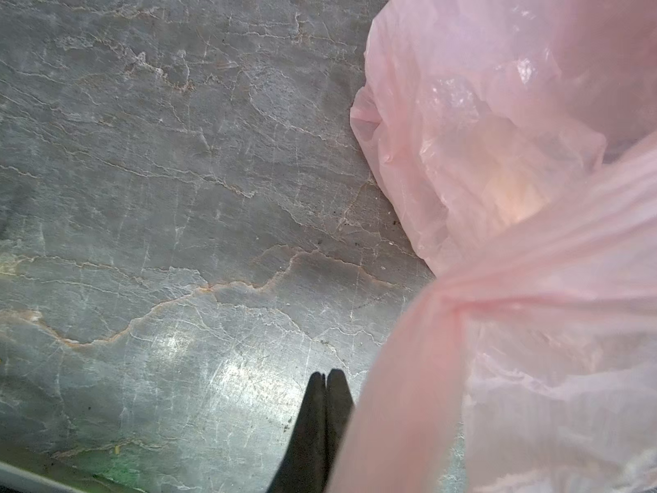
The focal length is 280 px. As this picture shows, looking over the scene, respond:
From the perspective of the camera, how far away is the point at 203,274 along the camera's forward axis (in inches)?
7.36

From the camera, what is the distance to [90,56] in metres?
0.177

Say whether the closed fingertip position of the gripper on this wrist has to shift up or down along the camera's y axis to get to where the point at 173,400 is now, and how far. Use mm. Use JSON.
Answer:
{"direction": "down", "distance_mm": 46}

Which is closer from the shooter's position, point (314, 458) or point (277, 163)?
point (314, 458)

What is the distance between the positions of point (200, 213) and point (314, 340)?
0.116m

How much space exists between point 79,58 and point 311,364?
246 millimetres

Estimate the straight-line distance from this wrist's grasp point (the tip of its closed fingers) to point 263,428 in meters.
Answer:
0.126

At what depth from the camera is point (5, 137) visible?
0.545 ft

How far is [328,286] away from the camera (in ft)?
0.671

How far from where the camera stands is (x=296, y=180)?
20.2cm

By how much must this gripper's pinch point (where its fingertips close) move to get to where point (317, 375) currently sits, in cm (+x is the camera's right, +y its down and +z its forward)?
(-0.3, -0.8, -0.5)

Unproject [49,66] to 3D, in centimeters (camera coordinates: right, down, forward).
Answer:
(-17.9, -10.8, 17.2)

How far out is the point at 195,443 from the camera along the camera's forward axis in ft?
0.602

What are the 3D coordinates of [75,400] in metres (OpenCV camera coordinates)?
(-0.155, 0.088, 0.170)

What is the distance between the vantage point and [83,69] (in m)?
0.176

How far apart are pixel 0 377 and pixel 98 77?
0.594ft

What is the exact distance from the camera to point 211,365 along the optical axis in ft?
0.612

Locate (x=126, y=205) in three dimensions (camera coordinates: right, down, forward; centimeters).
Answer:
(-13.2, -2.5, 17.9)

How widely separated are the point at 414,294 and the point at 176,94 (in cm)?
22.0

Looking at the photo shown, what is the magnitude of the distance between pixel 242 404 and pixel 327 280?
0.319 feet

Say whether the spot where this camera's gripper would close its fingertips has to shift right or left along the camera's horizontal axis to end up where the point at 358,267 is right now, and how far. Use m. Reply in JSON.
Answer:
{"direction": "right", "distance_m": 0.023}

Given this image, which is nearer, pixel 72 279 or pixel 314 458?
pixel 314 458

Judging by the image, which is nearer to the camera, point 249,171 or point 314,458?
point 314,458

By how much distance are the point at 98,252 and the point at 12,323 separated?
59mm

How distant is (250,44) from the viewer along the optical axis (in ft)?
0.649
